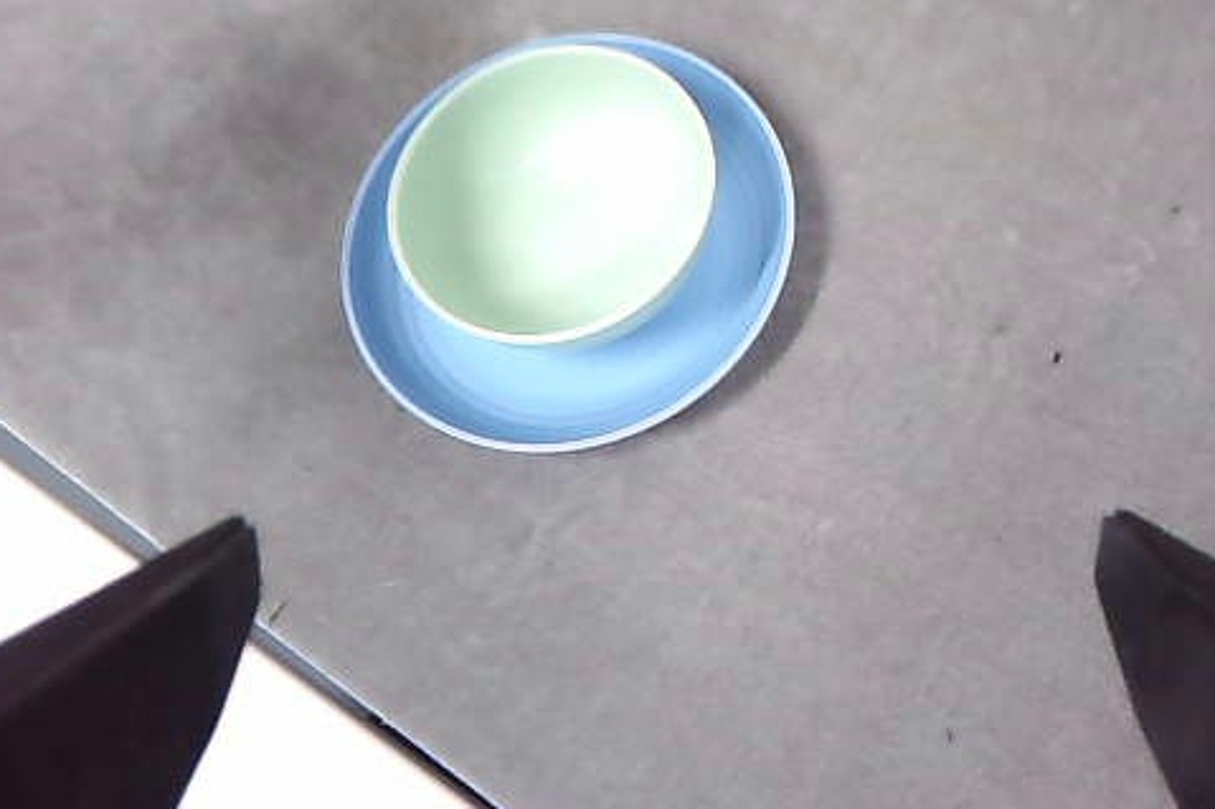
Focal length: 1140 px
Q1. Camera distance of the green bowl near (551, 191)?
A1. 51.4 cm

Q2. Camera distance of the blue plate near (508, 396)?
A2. 48.0 cm

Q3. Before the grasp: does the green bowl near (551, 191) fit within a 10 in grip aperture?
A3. Yep

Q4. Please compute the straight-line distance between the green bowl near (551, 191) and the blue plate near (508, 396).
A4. 9.6 cm

